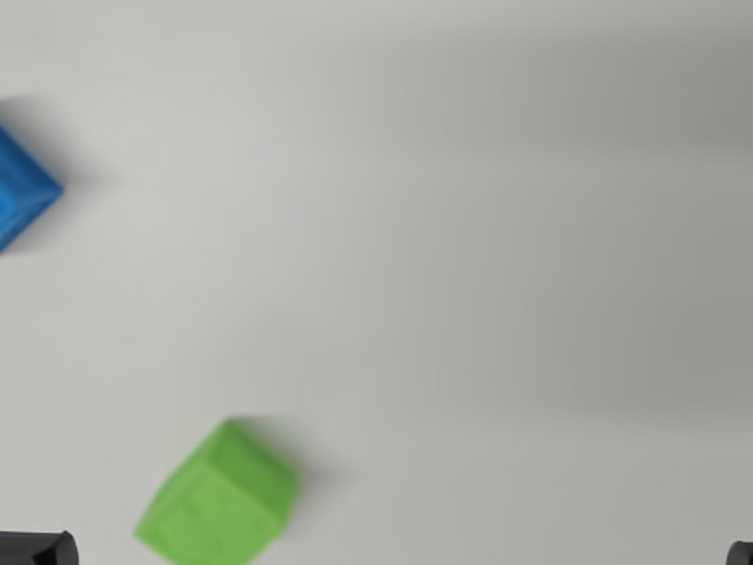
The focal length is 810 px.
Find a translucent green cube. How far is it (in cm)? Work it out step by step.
Position in the image: (222, 506)
Edges: (173, 562), (271, 452)
Size in the image = sqrt((271 - 173)^2 + (562 - 452)^2) = 147 px
True size: about 7.5 cm
Distance from the camera = focal length * true size / size in the image = 810 * 7.5 / 147 = 41.3 cm
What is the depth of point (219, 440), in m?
0.420
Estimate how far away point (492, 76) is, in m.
0.390
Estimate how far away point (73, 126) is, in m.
0.394
